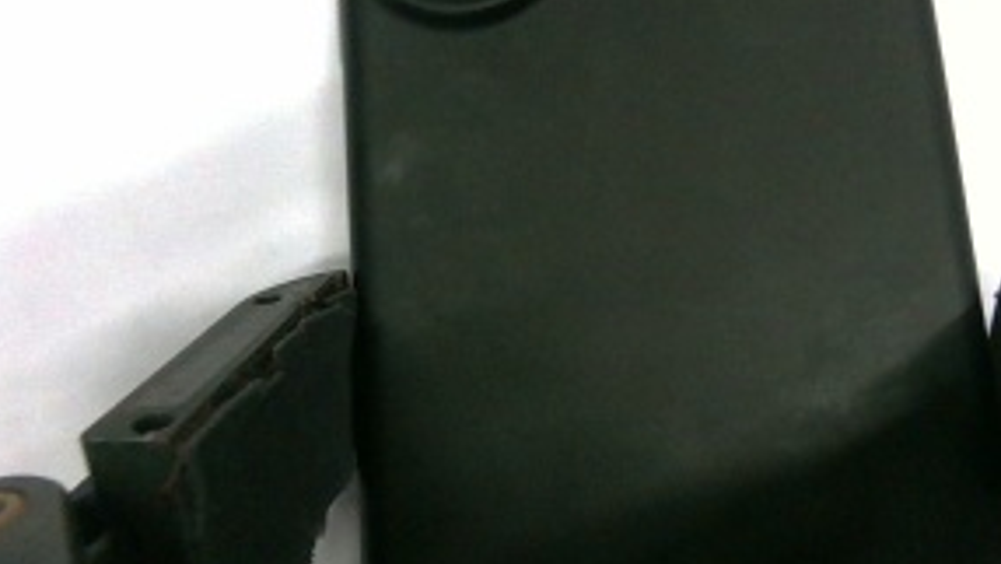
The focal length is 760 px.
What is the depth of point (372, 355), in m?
0.087
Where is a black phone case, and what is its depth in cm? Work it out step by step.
Position in the image: (677, 439)
Edges: (360, 301), (973, 281)
Apparent size = √((973 - 360)² + (301 - 281)²) = 613 px
Real size ≈ 7.0 cm
Depth = focal length × real size / apparent size = 760 × 7.0 / 613 = 8.7 cm
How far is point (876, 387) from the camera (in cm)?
8.5
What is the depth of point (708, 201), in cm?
8.7
